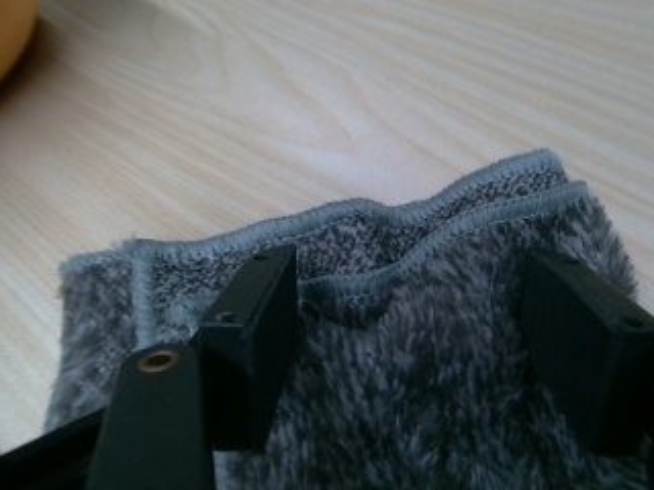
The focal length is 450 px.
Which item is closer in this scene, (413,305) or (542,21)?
(413,305)

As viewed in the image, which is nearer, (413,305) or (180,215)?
(413,305)

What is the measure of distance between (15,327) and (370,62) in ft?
0.470

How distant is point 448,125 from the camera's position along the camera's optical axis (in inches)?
5.71

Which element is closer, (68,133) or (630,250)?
(630,250)

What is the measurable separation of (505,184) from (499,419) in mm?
49

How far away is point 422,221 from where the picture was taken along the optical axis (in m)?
0.097

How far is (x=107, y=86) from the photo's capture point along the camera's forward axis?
17.9 cm

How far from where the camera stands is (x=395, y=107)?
0.499 feet

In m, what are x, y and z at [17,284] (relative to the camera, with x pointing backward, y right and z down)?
(-0.142, -0.093, 0.012)

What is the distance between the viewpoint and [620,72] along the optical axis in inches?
5.67

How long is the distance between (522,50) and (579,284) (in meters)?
0.118

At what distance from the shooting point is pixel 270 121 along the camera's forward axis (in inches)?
6.21

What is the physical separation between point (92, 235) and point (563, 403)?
0.139 metres

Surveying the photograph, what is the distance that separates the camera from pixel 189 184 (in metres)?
0.150

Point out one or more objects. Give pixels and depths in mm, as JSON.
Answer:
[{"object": "folded grey towel", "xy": [413, 388], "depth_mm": 81}]

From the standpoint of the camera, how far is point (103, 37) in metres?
0.194

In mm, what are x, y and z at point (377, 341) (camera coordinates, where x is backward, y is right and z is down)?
(-84, 10, 18)
